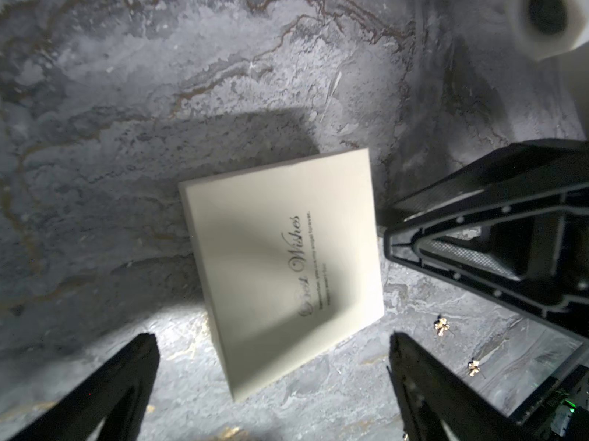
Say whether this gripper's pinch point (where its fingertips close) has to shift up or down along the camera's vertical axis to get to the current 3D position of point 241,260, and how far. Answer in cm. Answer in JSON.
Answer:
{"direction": "up", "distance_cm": 3.3}

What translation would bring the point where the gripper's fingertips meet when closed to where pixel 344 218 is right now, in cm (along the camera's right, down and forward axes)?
(2.9, -4.7, 1.0)

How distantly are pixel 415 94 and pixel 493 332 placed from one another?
238 mm

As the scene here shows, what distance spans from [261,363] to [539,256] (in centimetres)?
13.9

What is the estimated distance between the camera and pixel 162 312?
110mm

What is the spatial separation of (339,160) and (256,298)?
0.061 m

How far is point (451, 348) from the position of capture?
0.767 ft

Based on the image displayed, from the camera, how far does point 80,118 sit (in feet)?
0.279

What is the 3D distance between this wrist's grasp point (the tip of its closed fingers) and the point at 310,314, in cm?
1.9

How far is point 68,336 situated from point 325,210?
11.4cm

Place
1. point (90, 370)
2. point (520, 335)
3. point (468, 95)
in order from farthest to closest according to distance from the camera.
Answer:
point (520, 335), point (468, 95), point (90, 370)

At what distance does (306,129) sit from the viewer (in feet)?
0.436

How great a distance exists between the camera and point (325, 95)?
136mm

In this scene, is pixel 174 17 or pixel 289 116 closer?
pixel 174 17

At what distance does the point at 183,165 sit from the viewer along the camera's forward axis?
0.105 m

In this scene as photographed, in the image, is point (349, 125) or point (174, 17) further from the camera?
point (349, 125)

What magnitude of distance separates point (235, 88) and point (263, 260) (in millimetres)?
76

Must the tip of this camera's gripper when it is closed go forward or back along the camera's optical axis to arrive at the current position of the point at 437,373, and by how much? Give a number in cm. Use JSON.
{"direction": "back", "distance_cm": 1.9}

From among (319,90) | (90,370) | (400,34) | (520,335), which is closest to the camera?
(90,370)

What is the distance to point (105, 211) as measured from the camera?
93 millimetres

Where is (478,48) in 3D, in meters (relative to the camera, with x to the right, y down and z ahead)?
(0.142, -0.126, 0.199)

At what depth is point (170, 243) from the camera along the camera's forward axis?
0.107 meters

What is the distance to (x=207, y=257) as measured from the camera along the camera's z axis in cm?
8.1

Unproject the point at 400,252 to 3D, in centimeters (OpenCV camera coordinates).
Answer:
(6.1, 1.7, 15.0)

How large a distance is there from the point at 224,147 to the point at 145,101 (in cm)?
3.6

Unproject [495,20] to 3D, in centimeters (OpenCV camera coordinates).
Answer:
(16.2, -15.2, 20.7)

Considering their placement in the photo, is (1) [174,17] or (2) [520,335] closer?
(1) [174,17]
